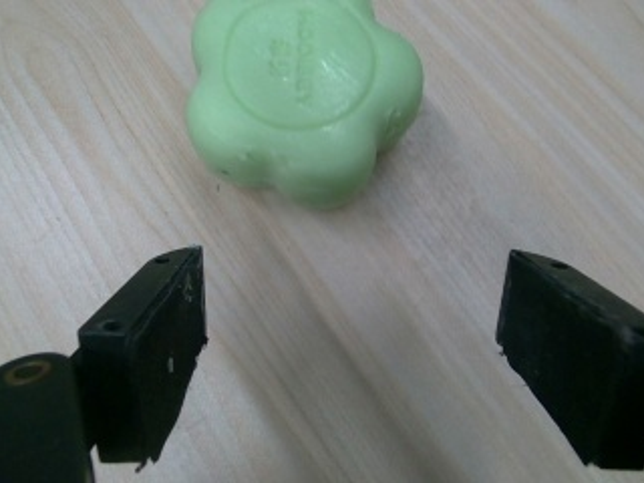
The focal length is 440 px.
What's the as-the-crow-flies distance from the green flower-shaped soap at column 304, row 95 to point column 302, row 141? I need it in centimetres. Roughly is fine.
My estimate is 1 cm.
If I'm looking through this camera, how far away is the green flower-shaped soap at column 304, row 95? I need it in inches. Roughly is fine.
Estimated at 4 in.
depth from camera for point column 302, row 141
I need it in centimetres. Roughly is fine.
Close to 11 cm.
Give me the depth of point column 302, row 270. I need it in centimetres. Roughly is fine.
That's 14 cm.
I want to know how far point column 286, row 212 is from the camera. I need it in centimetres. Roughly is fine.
The camera is 14 cm from point column 286, row 212.
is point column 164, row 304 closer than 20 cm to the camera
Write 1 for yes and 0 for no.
1
